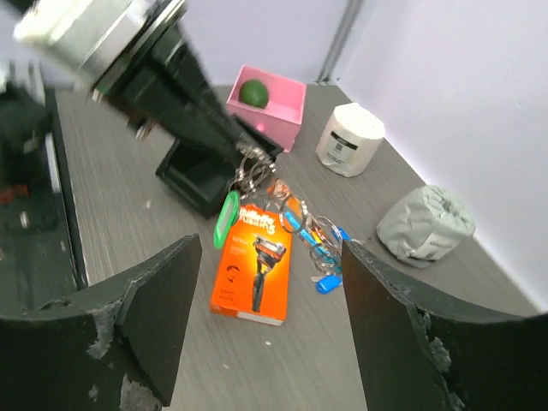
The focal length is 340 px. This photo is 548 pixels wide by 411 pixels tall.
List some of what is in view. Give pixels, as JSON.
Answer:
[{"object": "keyring", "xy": [327, 221]}]

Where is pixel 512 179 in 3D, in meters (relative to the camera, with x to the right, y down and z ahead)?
(0.452, -0.049, 0.632)

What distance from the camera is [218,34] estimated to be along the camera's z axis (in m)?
0.773

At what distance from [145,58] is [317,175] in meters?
0.511

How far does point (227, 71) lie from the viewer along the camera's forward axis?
0.859 metres

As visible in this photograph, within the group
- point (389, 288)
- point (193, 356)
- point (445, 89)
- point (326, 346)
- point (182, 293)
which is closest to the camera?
point (389, 288)

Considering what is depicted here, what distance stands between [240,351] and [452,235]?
360 millimetres

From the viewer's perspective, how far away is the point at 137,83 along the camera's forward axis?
0.647ft

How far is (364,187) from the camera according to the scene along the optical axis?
0.698 m

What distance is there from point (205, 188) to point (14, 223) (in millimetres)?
269

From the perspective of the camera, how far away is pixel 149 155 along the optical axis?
59.2cm

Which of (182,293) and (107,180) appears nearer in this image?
(182,293)

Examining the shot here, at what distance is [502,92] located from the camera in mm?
622

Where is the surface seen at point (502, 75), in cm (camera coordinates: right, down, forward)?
(42.3, -24.1, 61.7)

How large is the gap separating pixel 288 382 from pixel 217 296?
5.41 inches

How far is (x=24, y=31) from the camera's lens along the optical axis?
0.138 meters

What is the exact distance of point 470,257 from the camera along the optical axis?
2.126ft

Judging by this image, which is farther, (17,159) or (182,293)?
(17,159)
